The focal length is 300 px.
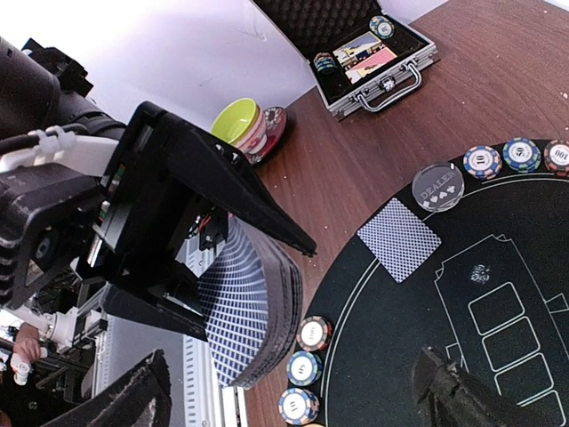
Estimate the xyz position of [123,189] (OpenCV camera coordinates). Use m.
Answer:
(-0.075, -0.010, 0.123)

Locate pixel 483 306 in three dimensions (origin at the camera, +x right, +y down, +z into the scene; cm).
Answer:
(17.2, 8.5, 22.1)

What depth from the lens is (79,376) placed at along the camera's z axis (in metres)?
2.190

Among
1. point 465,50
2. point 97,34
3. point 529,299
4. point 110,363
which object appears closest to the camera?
point 529,299

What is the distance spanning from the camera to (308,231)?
403 millimetres

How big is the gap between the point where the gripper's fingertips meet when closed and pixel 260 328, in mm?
23

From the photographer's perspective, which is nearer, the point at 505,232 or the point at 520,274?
the point at 520,274

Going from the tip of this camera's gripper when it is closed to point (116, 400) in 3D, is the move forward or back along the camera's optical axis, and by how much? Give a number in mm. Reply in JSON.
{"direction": "back", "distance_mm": 34}

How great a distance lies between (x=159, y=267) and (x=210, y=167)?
7.8 centimetres

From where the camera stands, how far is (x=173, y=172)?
121 millimetres

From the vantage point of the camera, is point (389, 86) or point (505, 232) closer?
point (505, 232)

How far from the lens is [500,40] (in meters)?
0.333

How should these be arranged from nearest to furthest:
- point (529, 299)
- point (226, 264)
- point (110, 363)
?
point (226, 264), point (529, 299), point (110, 363)

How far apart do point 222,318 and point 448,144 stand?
12.79 inches

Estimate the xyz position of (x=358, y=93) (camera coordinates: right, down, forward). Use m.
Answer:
(0.106, -0.179, 0.430)

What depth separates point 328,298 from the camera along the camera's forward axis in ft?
1.079

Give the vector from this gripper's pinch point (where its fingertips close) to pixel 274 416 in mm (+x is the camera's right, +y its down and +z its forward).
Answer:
(-19, 181, 199)

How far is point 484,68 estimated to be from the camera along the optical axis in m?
0.335

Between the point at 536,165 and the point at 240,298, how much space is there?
308 millimetres

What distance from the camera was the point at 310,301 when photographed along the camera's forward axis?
344 millimetres

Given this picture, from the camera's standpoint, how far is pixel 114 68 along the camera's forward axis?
0.540 m

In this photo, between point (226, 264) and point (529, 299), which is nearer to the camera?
point (226, 264)

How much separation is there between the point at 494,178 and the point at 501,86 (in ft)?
0.487

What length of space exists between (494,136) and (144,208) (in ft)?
1.161

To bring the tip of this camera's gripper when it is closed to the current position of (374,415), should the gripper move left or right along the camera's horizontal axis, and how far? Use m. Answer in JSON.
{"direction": "right", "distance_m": 0.078}

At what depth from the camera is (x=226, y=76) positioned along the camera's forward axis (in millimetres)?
610

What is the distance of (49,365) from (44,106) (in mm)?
3313
